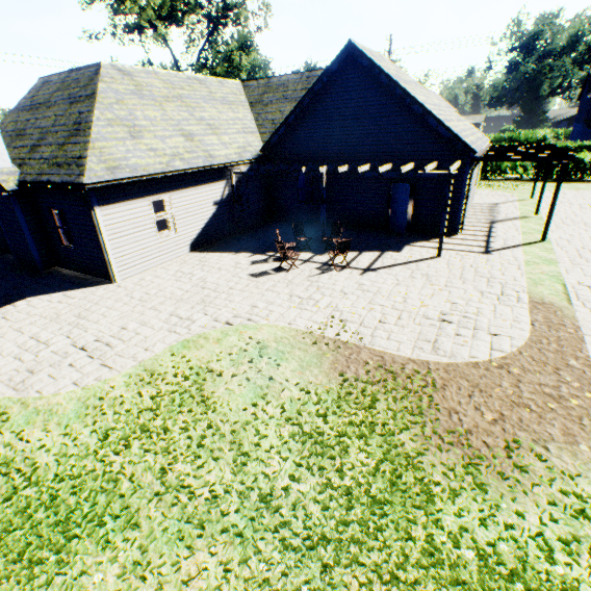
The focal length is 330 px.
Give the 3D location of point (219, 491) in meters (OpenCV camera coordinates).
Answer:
(-1.09, 2.77, 4.74)

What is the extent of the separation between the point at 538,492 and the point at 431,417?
1.63 m

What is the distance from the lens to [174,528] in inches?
170

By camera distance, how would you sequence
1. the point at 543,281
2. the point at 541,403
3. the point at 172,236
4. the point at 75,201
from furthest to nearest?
the point at 172,236 → the point at 75,201 → the point at 543,281 → the point at 541,403

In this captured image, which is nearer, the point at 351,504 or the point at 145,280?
the point at 351,504

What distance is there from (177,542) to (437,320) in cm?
715

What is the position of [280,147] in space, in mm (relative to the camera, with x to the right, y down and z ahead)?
(-809, -7819, 17395)

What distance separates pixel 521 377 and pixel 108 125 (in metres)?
15.0

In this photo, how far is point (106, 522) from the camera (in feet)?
14.4

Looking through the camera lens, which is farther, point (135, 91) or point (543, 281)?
point (135, 91)

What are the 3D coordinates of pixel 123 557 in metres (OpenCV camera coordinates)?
(-2.09, 3.17, 4.05)

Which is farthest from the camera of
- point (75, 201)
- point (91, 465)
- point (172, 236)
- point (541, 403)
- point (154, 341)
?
point (172, 236)

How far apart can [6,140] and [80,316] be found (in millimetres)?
11124

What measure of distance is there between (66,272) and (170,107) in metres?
8.84

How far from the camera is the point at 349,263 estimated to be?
12.5 m

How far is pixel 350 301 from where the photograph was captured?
9.77 meters

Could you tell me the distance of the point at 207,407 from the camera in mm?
6114

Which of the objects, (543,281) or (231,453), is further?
(543,281)

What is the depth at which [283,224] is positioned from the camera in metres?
18.4

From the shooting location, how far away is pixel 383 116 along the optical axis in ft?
47.4

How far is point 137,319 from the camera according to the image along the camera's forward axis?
9.32 m

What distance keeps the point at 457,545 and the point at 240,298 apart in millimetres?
7789

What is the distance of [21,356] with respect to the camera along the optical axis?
7956mm
